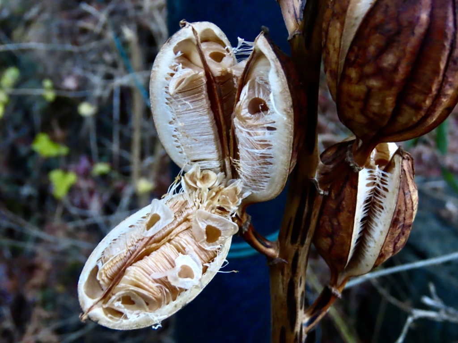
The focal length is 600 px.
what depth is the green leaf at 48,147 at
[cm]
Approximately 37.7 centimeters.

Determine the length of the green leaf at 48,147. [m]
Approximately 0.023 meters.

